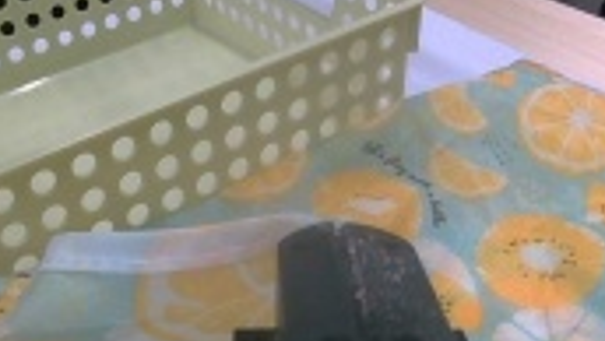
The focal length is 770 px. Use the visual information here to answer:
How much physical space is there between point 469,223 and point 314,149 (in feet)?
0.23

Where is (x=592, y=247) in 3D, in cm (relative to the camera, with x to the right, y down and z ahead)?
(11.1, 3.0, 29.5)

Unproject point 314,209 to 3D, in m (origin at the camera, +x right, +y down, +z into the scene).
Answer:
(0.005, 0.016, 0.315)

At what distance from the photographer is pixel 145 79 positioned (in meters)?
0.44

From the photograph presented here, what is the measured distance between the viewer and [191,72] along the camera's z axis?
446 millimetres

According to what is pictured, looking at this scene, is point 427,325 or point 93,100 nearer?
point 427,325

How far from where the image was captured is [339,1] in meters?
0.36

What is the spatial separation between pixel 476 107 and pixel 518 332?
112 millimetres

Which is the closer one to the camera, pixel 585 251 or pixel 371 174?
pixel 585 251

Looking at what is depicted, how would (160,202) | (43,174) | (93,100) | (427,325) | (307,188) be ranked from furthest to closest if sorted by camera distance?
(93,100) → (307,188) → (160,202) → (43,174) → (427,325)

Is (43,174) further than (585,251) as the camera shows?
No

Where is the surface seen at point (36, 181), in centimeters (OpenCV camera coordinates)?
(-8.9, 0.4, 25.4)

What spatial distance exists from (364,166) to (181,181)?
0.282 ft

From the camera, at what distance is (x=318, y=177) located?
328mm

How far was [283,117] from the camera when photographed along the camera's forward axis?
0.996ft

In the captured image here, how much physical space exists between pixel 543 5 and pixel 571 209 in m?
0.25

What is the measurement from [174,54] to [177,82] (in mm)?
32

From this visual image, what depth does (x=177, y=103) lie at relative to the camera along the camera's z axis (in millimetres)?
268

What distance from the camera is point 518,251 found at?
301 mm

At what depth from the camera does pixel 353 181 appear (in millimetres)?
328

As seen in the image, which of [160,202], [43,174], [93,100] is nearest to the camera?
[43,174]

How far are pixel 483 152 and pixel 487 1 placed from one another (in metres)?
0.23

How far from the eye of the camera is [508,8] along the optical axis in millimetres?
520
